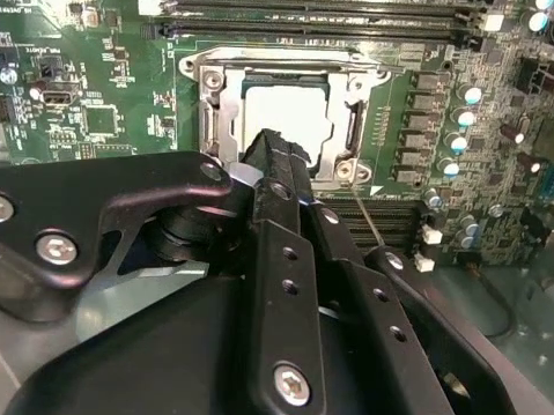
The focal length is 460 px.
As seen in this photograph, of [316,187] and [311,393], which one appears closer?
[311,393]

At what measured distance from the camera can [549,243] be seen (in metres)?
0.258

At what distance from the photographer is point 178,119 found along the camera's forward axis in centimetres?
22.9

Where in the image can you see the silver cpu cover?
[220,125]

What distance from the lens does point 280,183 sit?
12.8 cm

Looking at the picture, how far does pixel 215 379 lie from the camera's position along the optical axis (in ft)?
0.219

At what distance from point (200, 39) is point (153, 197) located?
0.459 feet

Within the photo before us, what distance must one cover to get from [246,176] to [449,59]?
14.6 centimetres

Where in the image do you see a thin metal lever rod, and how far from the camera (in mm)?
(371, 224), 266 mm

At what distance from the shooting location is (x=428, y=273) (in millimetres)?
288

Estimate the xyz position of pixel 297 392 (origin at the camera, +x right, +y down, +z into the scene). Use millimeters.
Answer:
(3, 25, 64)

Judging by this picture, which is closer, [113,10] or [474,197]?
[113,10]

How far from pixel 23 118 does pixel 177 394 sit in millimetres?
209

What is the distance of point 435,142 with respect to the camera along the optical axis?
9.73 inches

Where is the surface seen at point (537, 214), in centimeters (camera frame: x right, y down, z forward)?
(14.6, 0.4, 26.7)

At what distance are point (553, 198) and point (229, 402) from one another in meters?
0.261

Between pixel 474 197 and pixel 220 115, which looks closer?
pixel 220 115

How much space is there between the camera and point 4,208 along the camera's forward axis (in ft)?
0.222

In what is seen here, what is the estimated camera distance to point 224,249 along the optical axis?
0.369 ft
